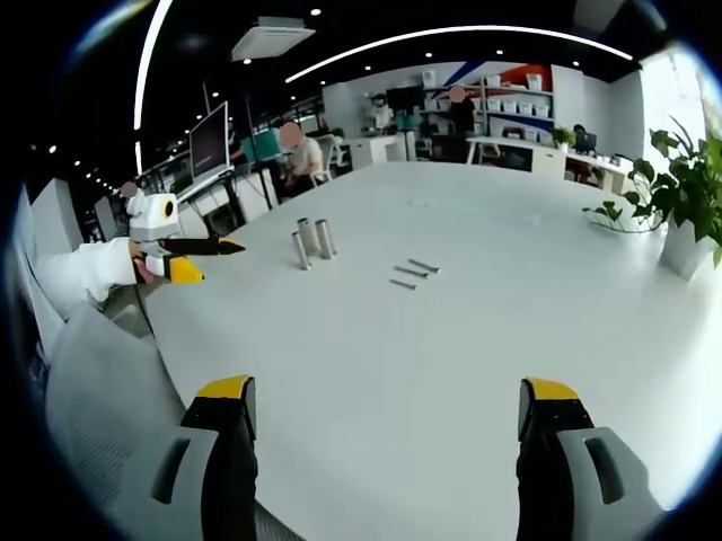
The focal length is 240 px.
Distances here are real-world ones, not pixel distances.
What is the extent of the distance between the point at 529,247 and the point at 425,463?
35.7 centimetres

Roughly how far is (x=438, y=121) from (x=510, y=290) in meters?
4.964

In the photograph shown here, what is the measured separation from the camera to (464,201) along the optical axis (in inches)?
21.15

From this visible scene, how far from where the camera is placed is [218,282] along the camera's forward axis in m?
0.383

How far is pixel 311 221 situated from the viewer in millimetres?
548

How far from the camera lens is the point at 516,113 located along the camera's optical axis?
3356mm

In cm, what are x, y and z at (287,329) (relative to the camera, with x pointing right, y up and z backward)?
(-10.4, -6.4, -26.7)

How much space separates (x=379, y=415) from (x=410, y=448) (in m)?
0.039

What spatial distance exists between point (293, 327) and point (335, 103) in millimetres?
6001

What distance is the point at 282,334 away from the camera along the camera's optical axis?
262 mm

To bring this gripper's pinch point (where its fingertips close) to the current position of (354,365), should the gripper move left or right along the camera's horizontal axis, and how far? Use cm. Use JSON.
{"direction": "left", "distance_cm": 2.3}

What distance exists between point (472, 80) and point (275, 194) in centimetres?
476.6

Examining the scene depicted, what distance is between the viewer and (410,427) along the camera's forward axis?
0.159 metres

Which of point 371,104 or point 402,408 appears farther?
point 371,104

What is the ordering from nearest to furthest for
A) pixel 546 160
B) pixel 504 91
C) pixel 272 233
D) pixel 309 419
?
pixel 309 419
pixel 272 233
pixel 546 160
pixel 504 91

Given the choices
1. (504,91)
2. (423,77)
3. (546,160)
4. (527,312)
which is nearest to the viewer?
(527,312)

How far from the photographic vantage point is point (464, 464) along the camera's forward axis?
0.125 meters

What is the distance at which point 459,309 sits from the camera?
0.845 ft

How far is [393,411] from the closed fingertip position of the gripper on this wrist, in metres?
0.070

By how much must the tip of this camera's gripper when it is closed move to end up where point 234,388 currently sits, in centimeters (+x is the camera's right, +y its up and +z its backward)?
(-5.6, 2.1, 5.5)

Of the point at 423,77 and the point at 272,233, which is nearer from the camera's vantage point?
the point at 272,233

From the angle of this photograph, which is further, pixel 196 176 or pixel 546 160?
pixel 546 160

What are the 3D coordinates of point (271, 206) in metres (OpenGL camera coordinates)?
(-0.896, 0.601, -1.889)

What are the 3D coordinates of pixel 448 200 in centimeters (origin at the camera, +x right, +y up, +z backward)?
(18.2, 18.8, -55.3)

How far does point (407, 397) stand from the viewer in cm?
18.3

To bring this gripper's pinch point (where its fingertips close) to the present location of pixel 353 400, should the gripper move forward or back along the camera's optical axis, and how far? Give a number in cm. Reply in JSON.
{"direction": "forward", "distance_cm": 6.1}

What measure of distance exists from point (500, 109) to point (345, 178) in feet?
15.656
